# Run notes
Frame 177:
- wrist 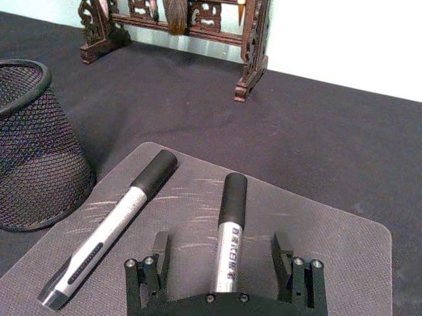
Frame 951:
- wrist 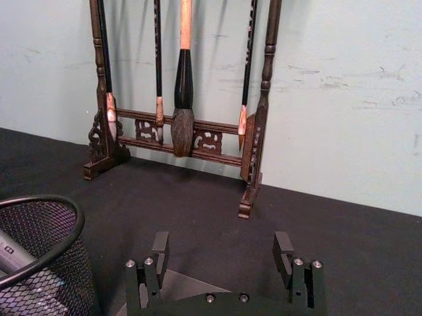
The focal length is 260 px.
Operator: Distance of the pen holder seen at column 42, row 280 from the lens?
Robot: approximately 13.6 cm
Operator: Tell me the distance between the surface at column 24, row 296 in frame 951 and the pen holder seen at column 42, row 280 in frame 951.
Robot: approximately 1.0 cm
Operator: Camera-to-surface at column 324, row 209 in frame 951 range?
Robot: approximately 35.5 cm
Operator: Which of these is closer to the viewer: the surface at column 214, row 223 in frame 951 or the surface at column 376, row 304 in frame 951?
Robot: the surface at column 376, row 304 in frame 951
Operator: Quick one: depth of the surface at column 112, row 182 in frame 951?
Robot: approximately 40.2 cm
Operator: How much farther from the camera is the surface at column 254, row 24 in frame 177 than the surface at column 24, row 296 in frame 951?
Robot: 15.3 cm
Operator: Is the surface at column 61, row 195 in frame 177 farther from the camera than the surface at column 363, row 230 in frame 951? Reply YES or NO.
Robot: NO
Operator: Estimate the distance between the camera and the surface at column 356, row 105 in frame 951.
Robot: approximately 33.1 cm
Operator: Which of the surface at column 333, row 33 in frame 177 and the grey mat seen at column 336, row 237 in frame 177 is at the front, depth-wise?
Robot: the grey mat seen at column 336, row 237 in frame 177
